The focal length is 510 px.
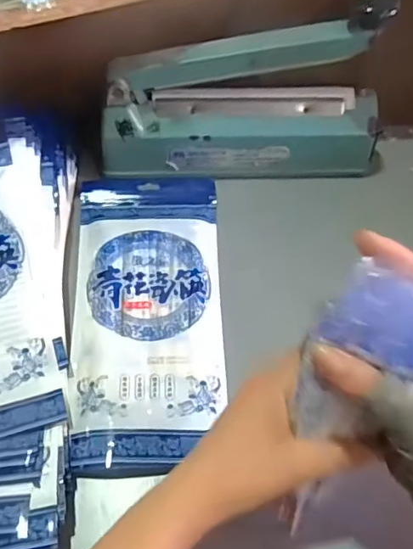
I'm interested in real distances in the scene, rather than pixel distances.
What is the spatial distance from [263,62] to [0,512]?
461mm

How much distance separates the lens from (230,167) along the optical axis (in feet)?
1.95

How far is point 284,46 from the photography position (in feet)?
1.67

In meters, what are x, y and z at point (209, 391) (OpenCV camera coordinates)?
(0.002, 0.104, 0.449)

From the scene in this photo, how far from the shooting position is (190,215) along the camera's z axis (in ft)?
1.85

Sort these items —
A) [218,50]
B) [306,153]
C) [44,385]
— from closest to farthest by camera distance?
[44,385] → [218,50] → [306,153]

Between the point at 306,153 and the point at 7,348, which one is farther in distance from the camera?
the point at 306,153

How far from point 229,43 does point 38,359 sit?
357mm

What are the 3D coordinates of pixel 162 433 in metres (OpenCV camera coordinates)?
(-0.036, 0.132, 0.419)

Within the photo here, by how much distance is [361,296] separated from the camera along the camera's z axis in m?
0.26

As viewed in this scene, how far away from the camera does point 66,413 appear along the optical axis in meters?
0.42

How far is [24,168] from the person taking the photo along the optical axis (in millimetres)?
505

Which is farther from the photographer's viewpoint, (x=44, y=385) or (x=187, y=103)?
(x=187, y=103)

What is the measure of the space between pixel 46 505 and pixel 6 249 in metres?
0.24

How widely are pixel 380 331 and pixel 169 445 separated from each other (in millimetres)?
227

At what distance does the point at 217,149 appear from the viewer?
57.5cm

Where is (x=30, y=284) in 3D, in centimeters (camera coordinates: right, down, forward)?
(-16.2, 1.0, 46.8)

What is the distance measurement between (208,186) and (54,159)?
169 mm

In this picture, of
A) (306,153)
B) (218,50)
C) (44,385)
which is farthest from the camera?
(306,153)

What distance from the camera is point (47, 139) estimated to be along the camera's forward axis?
0.54m

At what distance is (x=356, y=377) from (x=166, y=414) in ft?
0.70

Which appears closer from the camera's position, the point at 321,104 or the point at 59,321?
the point at 59,321

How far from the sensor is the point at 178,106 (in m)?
0.55
